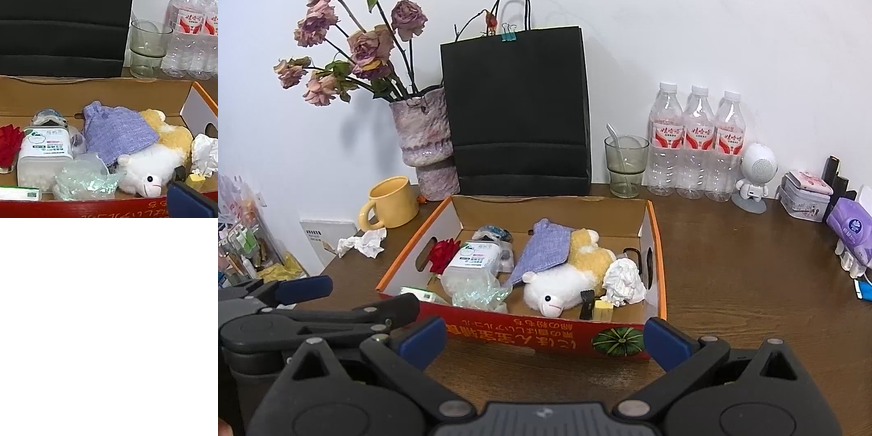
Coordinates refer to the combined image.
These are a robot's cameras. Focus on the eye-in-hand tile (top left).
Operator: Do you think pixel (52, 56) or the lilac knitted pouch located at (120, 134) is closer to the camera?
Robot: lilac knitted pouch located at (120, 134)
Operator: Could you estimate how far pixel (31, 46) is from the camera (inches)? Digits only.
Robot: 20.1
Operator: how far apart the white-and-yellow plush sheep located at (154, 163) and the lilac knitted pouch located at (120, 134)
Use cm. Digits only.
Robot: 6.0
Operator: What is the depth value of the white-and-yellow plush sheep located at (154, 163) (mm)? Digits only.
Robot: 354
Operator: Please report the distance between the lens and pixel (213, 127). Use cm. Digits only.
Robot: 43.3
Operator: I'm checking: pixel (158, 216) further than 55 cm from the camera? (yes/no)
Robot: no
